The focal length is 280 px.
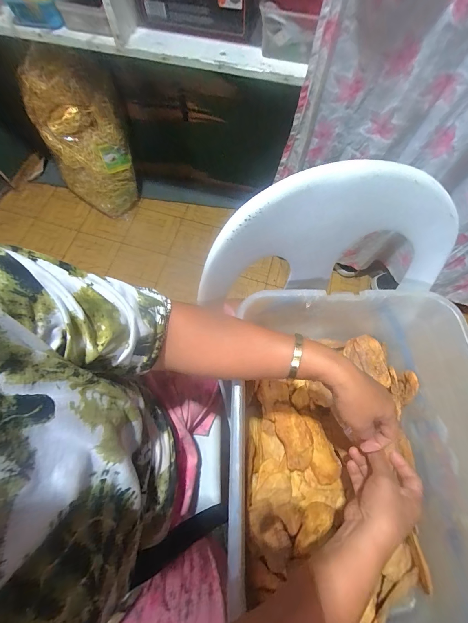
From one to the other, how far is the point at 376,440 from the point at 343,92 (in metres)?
0.661

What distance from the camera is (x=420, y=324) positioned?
460 millimetres

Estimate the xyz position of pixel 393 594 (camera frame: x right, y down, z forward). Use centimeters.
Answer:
(23.7, 42.0, 41.5)

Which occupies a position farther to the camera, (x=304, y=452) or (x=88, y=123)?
(x=88, y=123)

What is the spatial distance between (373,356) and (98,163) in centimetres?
115.5

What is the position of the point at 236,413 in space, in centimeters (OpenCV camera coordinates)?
(0.3, 12.9, 35.1)

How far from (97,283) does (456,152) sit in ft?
2.527

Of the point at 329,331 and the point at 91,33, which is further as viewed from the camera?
the point at 91,33

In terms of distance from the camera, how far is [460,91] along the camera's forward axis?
0.525 meters

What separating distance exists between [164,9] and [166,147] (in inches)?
20.92

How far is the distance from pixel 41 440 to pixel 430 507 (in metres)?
0.528

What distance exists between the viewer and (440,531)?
1.356 ft

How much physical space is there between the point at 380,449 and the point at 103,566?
321mm

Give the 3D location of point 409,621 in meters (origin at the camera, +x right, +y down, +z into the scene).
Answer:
(0.269, 0.477, 0.430)

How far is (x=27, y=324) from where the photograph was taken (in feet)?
0.653

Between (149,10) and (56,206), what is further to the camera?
(56,206)

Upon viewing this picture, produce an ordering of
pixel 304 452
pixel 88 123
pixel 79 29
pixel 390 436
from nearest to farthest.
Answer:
pixel 390 436, pixel 304 452, pixel 79 29, pixel 88 123

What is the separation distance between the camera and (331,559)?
275mm

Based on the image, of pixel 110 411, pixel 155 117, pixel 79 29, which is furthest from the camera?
pixel 155 117

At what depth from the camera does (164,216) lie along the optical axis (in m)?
1.267

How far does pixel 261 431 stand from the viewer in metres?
0.523

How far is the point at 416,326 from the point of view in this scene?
465mm

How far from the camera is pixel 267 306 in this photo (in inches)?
16.91
